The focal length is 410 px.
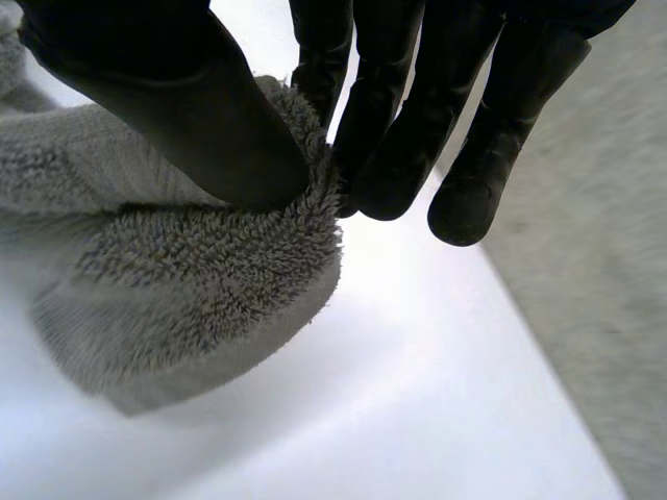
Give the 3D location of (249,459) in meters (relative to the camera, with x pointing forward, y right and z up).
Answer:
(0.287, -0.056, -0.150)

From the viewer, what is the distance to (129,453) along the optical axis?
24.6 cm

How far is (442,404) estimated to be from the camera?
43.8 cm

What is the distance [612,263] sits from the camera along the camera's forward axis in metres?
0.58

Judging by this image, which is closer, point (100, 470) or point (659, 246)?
point (100, 470)

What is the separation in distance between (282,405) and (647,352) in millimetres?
534

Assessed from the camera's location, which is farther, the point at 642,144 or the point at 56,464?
the point at 642,144

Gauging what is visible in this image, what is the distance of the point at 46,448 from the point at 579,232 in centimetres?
66.7

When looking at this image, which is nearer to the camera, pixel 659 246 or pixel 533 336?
pixel 659 246

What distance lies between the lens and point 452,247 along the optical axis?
649 millimetres

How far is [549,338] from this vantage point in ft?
2.13

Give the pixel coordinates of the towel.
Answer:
[199, 282]

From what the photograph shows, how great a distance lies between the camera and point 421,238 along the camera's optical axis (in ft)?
1.97

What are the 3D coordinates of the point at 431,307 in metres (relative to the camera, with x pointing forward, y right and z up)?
(0.520, 0.129, -0.078)

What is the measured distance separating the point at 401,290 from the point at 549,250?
0.30m

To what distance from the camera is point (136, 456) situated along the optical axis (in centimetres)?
24.7

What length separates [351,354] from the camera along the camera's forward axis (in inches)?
15.55

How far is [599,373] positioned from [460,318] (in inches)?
9.97
